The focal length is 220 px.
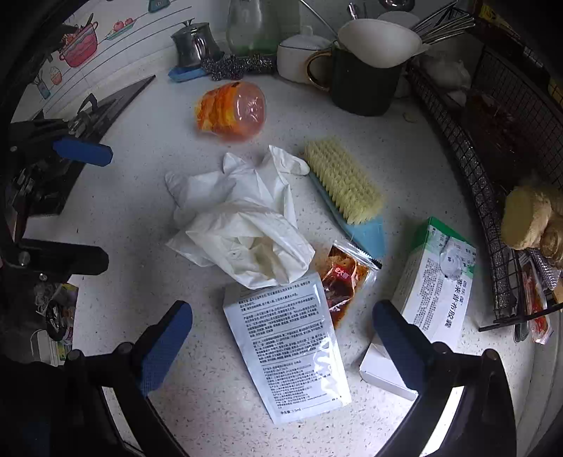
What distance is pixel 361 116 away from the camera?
225mm

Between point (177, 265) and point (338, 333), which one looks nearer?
point (338, 333)

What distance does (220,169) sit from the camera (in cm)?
19.7

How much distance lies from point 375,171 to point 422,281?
11.4cm

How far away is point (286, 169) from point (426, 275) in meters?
0.14

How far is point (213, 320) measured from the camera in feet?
0.46

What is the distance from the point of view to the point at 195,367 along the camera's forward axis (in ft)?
0.41

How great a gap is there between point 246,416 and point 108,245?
21.3cm

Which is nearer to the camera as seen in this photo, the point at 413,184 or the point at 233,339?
the point at 233,339

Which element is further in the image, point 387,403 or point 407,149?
point 407,149

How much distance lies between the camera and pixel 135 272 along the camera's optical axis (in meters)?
0.16

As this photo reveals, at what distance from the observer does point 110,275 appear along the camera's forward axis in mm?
161

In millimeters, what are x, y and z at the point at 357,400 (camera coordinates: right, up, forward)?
(54, -114, 110)

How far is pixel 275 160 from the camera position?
0.603 feet

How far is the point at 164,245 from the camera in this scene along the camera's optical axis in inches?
6.66

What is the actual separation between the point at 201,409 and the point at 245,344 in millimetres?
70

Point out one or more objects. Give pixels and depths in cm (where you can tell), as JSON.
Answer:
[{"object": "white printed sachet", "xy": [292, 348], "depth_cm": 12.2}, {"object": "green-and-white carton", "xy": [436, 281], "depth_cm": 11.8}, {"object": "scrubbing brush", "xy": [347, 190], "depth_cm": 15.5}, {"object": "black wire rack", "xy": [493, 176]}, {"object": "steel pot", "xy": [192, 44]}, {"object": "clear torn packet", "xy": [343, 281]}]

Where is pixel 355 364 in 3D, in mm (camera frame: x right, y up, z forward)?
(51, -88, 121)
